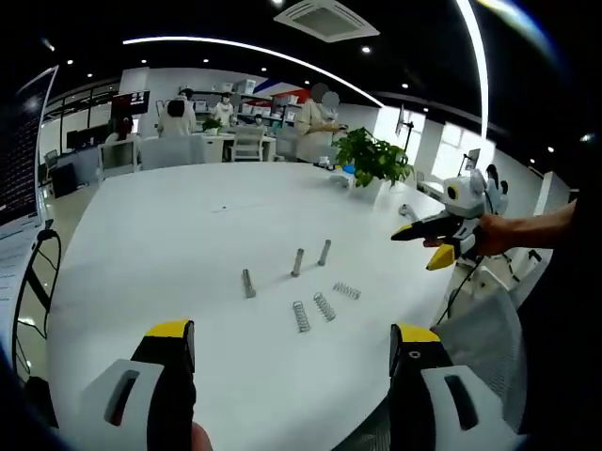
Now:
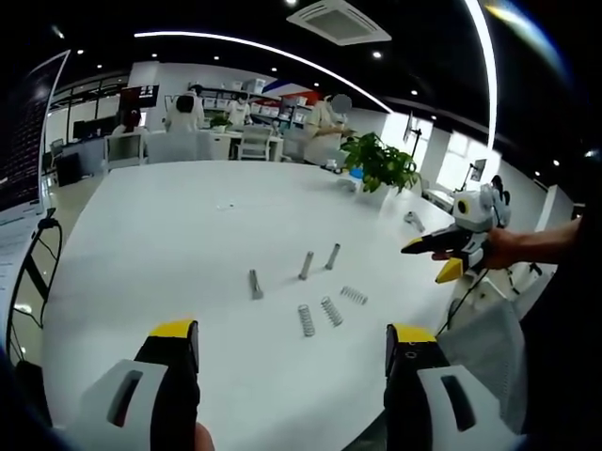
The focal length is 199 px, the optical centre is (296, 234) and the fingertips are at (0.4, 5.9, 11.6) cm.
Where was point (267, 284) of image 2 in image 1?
[260, 282]
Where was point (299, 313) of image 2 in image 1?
[294, 309]
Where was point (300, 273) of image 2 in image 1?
[292, 271]
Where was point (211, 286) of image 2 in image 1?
[205, 287]
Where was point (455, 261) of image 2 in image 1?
[447, 248]
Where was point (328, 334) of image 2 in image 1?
[322, 330]
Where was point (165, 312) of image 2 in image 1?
[161, 315]
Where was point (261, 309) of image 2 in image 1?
[255, 308]
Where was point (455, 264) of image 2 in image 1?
[447, 250]
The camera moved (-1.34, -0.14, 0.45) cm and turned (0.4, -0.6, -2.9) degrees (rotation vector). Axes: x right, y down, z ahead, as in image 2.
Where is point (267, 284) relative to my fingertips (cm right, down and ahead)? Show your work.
Same point in image 1: (260, 282)
Lens distortion: small
Corrected for the turn = (260, 282) rotated by (-0.4, 0.6, 2.9) degrees = (260, 282)
Disparity in x = 260 - 267 = -7 px, too small to triangulate
Estimated depth: about 33.6 cm
Right of the camera: about -5.0 cm
Down from the camera: about 8.7 cm
Offset = (right, down, depth) - fingertips = (-5.0, 8.7, 33.6) - (0.4, 5.9, 11.6) = (-5.4, 2.8, 22.0) cm
Would the fingertips close on that exact spot? no
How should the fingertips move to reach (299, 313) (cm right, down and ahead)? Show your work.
Same point in image 1: (294, 309)
Lens distortion: small
Corrected for the turn = (294, 309) rotated by (-0.4, 0.6, 2.9) degrees = (292, 310)
Disparity in x = 292 - 299 = -7 px, too small to triangulate
Estimated depth: about 29.5 cm
Right of the camera: about 0.6 cm
Down from the camera: about 12.4 cm
Offset = (right, down, depth) - fingertips = (0.6, 12.4, 29.5) - (0.4, 5.9, 11.6) = (0.2, 6.5, 17.9) cm
Would the fingertips close on that exact spot? no
